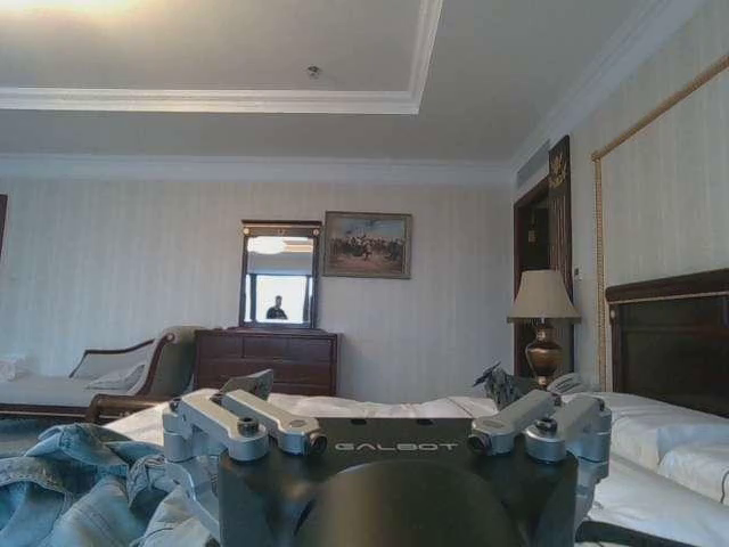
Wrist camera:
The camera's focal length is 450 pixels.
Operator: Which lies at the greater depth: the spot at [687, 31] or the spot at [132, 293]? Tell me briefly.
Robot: The farther one is the spot at [132, 293].
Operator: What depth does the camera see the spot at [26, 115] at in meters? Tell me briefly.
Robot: Roughly 3.48 metres.
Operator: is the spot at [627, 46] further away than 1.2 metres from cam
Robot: yes
